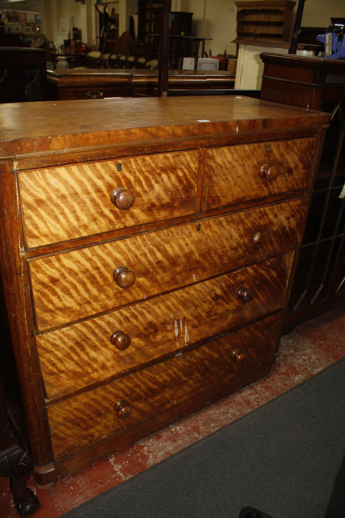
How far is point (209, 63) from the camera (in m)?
5.953
